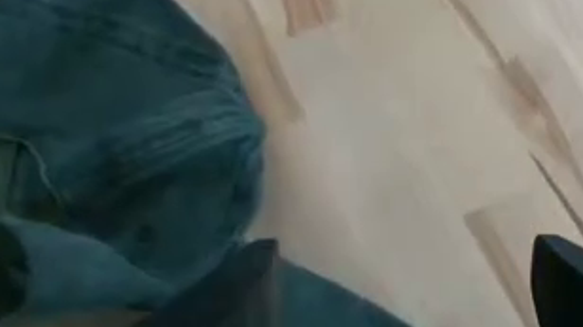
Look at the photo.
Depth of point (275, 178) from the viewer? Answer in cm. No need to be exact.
approximately 30 centimeters
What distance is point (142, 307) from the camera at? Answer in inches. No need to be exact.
approximately 9 inches
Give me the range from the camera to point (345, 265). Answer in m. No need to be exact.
approximately 0.28 meters
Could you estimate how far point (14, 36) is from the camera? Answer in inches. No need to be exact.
approximately 11 inches
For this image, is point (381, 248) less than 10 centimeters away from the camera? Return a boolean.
false
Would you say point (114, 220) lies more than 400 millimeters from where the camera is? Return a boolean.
false
